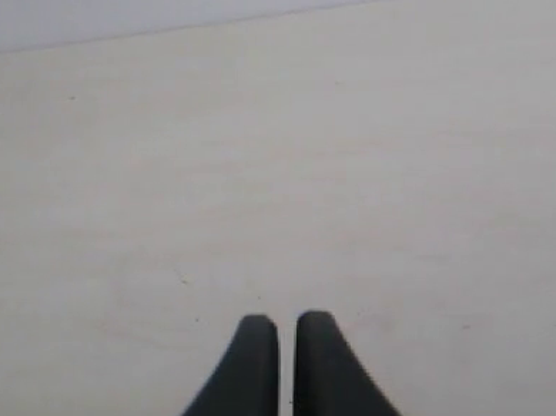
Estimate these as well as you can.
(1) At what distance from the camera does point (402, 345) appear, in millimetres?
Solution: Approximately 305 mm
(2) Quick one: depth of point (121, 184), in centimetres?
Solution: Approximately 42.4 cm
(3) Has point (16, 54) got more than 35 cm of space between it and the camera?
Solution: Yes
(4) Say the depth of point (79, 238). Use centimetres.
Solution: Approximately 39.7 cm
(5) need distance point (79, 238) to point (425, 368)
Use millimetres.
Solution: Approximately 206 mm
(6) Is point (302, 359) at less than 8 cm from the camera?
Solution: No
